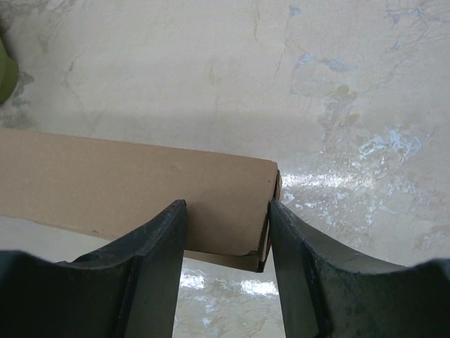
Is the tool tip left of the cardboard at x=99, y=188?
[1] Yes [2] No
2
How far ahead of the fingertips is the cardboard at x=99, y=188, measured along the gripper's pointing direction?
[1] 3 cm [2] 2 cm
2
